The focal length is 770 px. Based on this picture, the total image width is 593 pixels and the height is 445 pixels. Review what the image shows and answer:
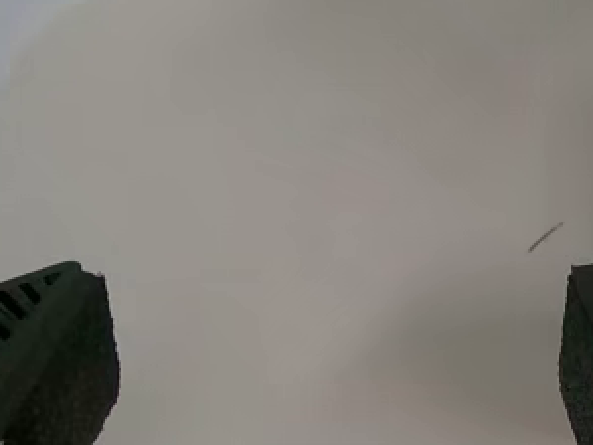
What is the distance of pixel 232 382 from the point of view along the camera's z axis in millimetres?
392

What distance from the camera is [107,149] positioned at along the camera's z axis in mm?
455

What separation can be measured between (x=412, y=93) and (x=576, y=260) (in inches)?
4.97

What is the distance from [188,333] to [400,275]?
0.113m

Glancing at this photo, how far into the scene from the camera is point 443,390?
1.190ft

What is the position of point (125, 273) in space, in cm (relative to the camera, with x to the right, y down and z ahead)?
(-9.0, 2.7, 42.6)

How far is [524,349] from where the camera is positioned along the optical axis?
1.176 ft

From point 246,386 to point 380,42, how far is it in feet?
0.660

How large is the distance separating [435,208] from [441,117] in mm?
52

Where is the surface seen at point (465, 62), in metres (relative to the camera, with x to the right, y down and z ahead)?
(0.093, -0.088, 0.415)

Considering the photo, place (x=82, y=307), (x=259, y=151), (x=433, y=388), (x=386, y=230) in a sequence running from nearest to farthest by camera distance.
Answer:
(x=82, y=307)
(x=433, y=388)
(x=386, y=230)
(x=259, y=151)

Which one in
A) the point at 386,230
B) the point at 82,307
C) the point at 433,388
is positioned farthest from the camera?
the point at 386,230

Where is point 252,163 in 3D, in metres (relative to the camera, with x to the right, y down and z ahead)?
(-0.023, -0.033, 0.429)

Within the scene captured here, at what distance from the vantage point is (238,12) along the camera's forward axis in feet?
1.519

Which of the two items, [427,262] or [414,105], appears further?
[414,105]

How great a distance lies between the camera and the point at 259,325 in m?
0.398

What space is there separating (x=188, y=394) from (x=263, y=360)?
0.041 metres

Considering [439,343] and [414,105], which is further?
[414,105]

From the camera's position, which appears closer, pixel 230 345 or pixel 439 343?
pixel 439 343

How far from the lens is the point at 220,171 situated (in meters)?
0.432

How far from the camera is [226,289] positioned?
40.8cm

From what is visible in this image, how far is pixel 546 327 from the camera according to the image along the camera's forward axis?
1.178 ft

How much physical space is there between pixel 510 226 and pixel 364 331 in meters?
0.090
